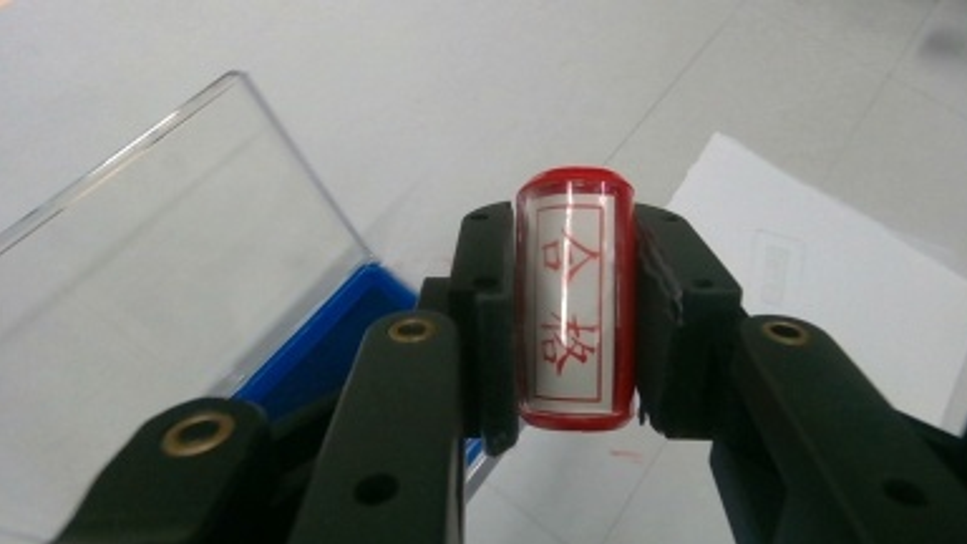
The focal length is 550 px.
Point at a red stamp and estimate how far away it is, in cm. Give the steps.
Position in the image: (572, 303)
Endpoints: (575, 167), (575, 429)
Size in pixels = 429 - 167 = 262 px
True size ≈ 4.8 cm
Depth = focal length × true size / size in pixels = 550 × 4.8 / 262 = 10.1 cm
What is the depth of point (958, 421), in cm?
22.6
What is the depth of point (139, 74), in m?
0.267
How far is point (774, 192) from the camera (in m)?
0.265
